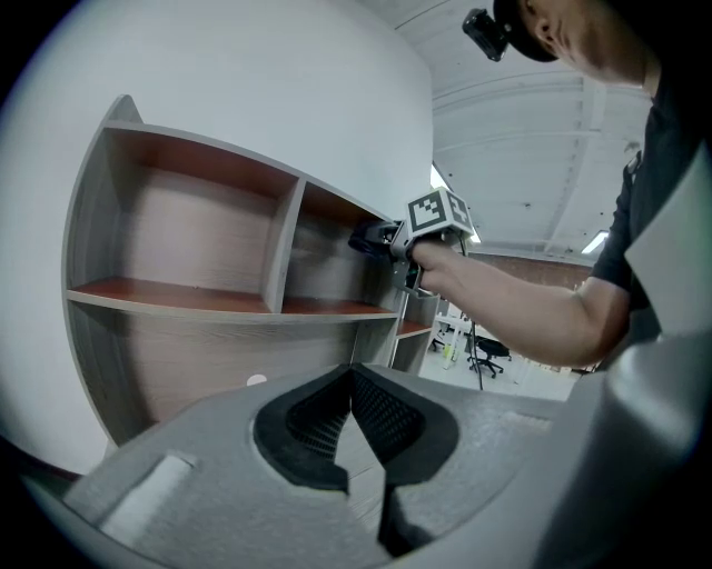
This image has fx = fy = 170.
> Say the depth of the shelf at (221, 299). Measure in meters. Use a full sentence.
Seen from the camera, the shelf at (221, 299) lies at a depth of 0.226 m.
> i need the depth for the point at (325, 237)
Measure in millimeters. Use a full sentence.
The point at (325, 237) sits 416 mm from the camera.
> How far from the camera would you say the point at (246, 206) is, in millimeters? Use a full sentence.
From where the picture was taken, the point at (246, 206) is about 284 mm away.
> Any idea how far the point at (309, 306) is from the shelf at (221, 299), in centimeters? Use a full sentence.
The distance of the point at (309, 306) from the shelf at (221, 299) is about 15.9 cm.
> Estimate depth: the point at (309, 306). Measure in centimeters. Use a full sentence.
The estimated depth of the point at (309, 306) from the camera is 32.6 cm.
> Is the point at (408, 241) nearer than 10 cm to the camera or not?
No.
